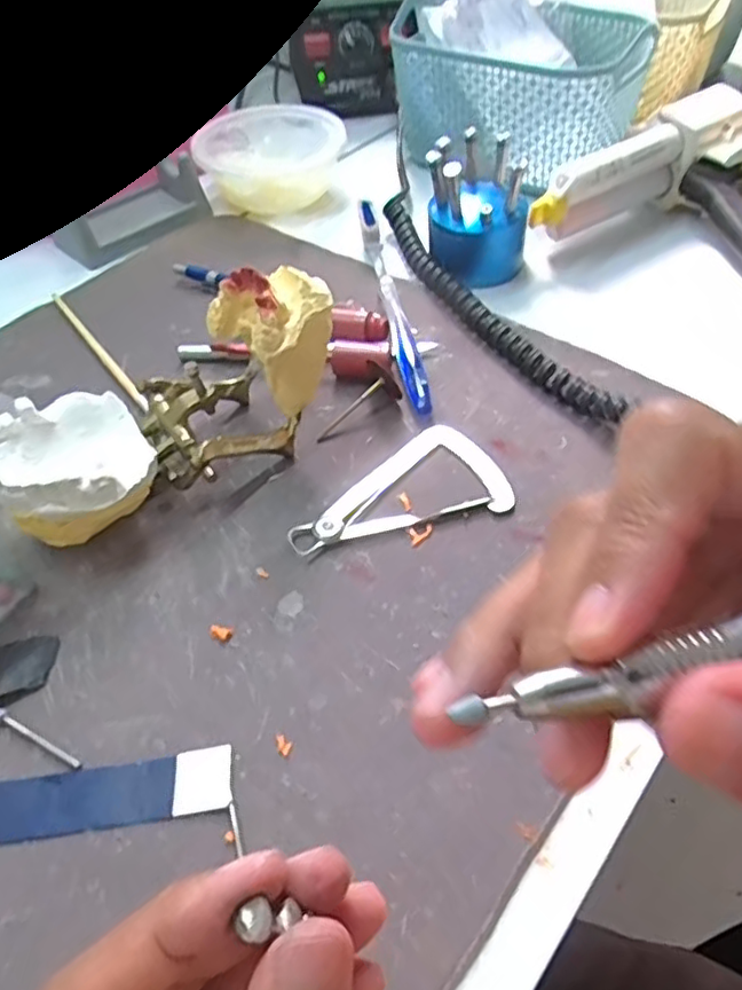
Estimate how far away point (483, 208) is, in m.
0.387
